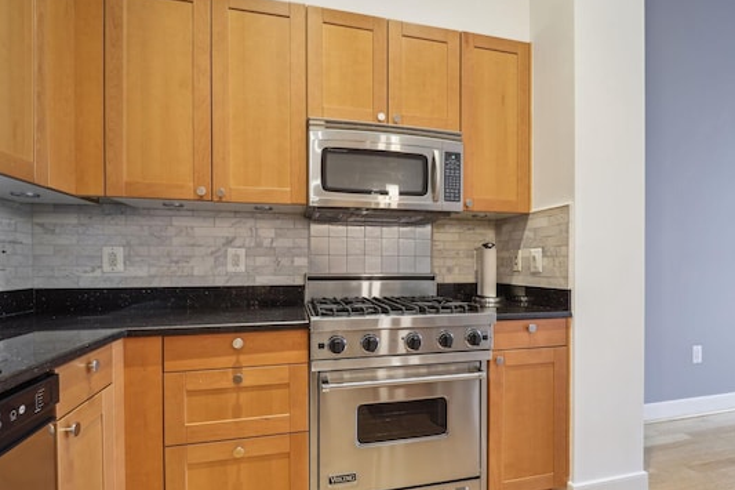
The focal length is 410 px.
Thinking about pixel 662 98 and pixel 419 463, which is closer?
pixel 419 463

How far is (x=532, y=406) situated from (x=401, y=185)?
4.06ft

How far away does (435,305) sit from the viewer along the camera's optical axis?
6.37 feet

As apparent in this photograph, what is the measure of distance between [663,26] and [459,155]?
2.08m

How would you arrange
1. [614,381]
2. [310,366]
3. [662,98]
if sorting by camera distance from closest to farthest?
[310,366] → [614,381] → [662,98]

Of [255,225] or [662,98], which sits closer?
[255,225]

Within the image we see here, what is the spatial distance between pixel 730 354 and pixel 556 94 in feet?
8.38

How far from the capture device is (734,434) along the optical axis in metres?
2.57

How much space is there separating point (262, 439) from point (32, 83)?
150 centimetres

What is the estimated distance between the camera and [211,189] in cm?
186

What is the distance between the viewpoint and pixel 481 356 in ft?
5.98

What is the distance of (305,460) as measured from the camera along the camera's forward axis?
1.64 m

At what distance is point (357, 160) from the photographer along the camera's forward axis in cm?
197

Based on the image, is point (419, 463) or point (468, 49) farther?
point (468, 49)

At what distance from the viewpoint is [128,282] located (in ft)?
6.72

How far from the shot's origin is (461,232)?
2504mm

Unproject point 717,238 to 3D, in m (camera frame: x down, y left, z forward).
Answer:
(-0.05, -2.61, 2.92)

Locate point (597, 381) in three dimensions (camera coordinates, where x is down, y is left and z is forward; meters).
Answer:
(0.67, -1.14, 1.93)

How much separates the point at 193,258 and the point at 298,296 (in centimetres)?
56

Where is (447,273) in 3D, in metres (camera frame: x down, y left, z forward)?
(0.18, -0.49, 2.46)

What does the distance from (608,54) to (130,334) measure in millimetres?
2467

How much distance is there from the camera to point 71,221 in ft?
6.62

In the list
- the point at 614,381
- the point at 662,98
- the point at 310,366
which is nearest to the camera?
the point at 310,366
